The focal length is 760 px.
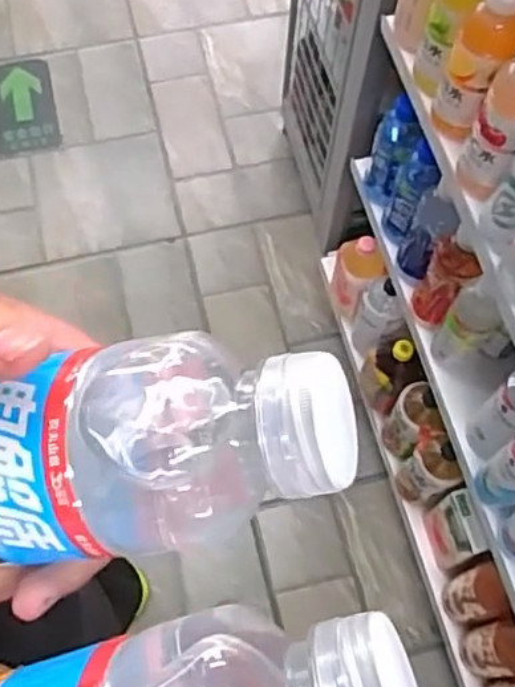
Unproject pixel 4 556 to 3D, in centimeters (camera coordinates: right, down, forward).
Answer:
(-7.6, 6.4, 23.1)

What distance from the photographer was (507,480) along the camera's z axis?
93.5 cm

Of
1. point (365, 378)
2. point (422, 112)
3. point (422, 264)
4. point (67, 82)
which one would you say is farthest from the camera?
point (67, 82)

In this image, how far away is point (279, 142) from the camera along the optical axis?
1.83 metres

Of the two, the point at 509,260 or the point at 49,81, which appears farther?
the point at 49,81

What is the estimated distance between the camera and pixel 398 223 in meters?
1.13

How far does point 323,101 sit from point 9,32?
0.92 meters

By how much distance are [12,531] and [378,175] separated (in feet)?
3.40

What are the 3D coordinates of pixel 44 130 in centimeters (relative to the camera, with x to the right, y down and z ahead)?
(-50.5, -50.5, 177.8)

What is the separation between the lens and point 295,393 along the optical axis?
215mm

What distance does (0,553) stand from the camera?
22.9cm

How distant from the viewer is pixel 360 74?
1203 mm

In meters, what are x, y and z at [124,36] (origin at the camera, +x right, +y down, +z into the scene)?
(-0.339, -0.782, 1.898)

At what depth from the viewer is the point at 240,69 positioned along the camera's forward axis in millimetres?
1861

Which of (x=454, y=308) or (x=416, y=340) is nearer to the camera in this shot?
(x=454, y=308)

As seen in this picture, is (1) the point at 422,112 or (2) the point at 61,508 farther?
(1) the point at 422,112

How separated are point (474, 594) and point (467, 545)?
2.83 inches

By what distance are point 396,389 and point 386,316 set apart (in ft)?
0.41

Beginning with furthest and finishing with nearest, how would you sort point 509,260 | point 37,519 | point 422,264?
point 422,264
point 509,260
point 37,519

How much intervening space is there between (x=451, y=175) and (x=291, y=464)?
29.76 inches

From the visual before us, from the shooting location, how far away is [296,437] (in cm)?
21.3

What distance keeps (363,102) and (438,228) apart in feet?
1.03

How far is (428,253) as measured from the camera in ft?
3.55
